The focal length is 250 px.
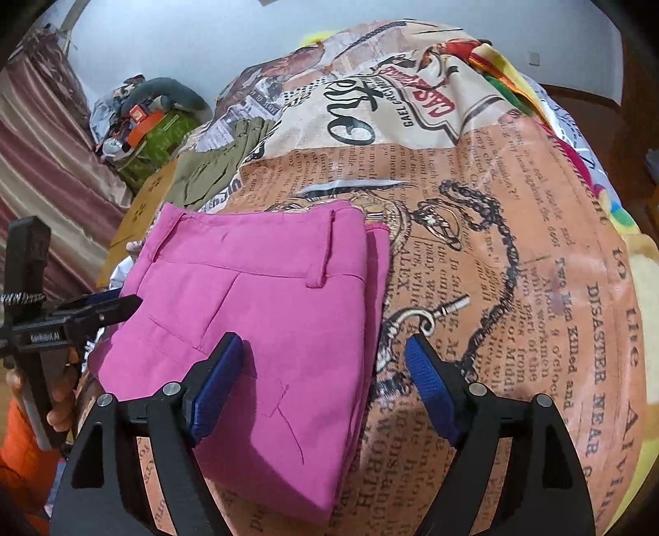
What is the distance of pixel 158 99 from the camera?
107.2 cm

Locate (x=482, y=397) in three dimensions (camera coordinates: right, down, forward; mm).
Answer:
(51, 40, 63)

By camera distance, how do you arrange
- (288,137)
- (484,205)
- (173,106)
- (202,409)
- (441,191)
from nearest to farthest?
(202,409) < (484,205) < (441,191) < (288,137) < (173,106)

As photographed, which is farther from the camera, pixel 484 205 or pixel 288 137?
pixel 288 137

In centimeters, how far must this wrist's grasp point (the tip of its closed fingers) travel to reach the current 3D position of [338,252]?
4.8

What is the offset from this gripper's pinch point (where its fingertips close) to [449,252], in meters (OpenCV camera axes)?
(0.083, -0.050, 0.025)

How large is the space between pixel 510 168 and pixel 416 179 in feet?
0.34

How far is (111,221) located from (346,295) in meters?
1.88

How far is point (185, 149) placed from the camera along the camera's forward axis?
856 millimetres

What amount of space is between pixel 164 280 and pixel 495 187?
29.0 cm

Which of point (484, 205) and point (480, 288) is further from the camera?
point (484, 205)

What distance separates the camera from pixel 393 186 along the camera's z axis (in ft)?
0.79

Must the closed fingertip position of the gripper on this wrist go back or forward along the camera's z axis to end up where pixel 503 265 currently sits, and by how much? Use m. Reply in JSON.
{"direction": "forward", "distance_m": 0.026}

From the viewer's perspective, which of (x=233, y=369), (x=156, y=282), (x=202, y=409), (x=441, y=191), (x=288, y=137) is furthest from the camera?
(x=288, y=137)

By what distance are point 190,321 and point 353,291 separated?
96mm

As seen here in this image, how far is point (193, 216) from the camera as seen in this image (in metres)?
0.20

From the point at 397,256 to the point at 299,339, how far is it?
81mm

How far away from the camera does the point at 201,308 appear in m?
0.14

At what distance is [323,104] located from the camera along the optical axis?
0.29 m

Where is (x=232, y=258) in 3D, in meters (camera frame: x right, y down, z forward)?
(-0.057, -0.010, 0.155)

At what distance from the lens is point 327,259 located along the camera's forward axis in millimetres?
131

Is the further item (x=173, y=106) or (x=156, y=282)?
(x=173, y=106)

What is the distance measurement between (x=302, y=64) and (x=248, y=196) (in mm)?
509

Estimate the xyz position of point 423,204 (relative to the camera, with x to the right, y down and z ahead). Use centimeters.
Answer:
(8.5, -5.8, 19.7)

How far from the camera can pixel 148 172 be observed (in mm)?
1330

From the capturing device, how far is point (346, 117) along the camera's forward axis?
0.27 m

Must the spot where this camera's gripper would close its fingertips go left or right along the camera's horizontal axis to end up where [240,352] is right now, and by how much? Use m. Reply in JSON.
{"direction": "left", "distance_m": 0.039}
